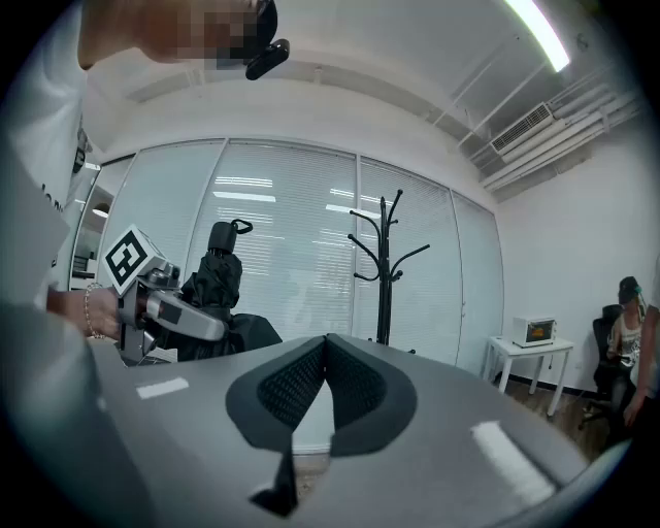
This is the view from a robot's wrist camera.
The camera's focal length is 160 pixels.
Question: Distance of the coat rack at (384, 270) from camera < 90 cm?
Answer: yes

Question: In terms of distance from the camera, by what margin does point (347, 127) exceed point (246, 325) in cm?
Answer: How much farther point (347, 127) is than point (246, 325) from the camera: 107.9 cm.

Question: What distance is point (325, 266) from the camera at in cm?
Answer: In camera coordinates, point (325, 266) has a depth of 105.6 cm.

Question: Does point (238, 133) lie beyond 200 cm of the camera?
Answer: no

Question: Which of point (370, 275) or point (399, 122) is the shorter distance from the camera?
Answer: Of point (370, 275) and point (399, 122), the one in front from the camera's view is point (370, 275).

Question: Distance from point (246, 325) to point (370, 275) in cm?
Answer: The real-world distance between point (370, 275) and point (246, 325) is approximately 101.3 cm.

